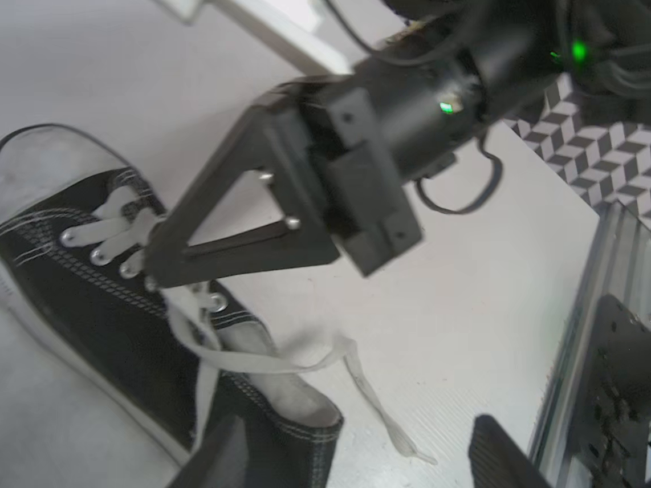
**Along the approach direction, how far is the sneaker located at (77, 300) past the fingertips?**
9.8 centimetres

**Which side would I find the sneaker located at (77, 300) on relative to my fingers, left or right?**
Left

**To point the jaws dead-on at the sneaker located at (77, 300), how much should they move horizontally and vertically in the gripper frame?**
Left by 13.7 centimetres and down by 4.8 centimetres

